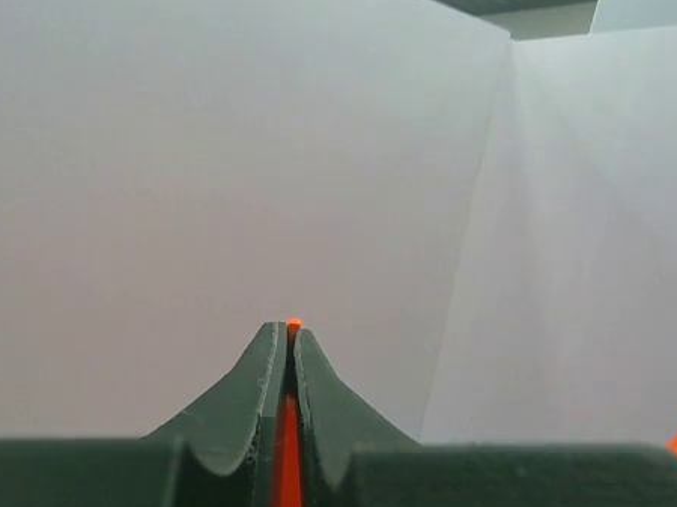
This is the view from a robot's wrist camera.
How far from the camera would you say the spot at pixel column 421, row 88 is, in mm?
~997 millimetres
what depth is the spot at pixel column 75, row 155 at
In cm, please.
~68.5 centimetres
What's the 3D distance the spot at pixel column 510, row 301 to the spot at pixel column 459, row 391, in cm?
~19.8 centimetres
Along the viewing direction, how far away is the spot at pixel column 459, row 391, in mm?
~1102 millimetres
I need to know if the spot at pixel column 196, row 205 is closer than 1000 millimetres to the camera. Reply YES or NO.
YES
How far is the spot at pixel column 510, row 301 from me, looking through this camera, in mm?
~1038 millimetres
